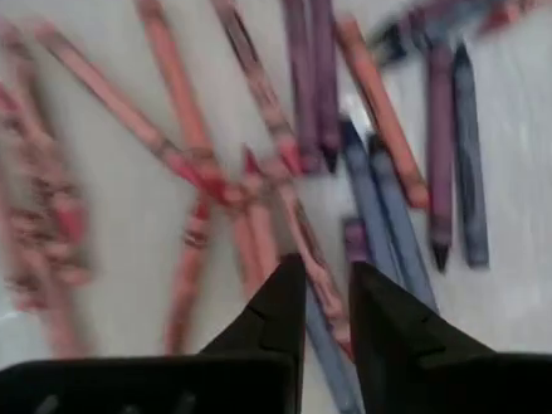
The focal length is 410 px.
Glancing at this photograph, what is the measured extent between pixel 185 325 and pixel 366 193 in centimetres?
9.9

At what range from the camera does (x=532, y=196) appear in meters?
0.175

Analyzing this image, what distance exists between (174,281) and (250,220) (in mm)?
45

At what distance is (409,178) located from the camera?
0.170 meters

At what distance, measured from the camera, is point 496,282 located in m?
0.175

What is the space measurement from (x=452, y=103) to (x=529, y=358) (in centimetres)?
15.2

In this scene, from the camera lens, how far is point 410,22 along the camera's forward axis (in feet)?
0.573

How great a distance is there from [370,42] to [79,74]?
130 mm

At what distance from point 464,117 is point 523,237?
0.192ft

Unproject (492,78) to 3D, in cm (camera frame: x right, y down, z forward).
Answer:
(9.6, -5.7, 17.7)

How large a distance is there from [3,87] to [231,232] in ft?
0.404

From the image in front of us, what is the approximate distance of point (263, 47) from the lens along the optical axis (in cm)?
18.0

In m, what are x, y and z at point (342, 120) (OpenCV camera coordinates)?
(0.028, -0.037, 0.173)

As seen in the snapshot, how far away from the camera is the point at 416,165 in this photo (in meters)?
0.172

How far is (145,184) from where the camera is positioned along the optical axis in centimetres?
18.7

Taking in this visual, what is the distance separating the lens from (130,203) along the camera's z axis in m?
0.187

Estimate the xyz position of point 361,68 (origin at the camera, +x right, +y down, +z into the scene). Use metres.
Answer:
(0.036, -0.059, 0.172)

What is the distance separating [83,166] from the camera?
18.8cm
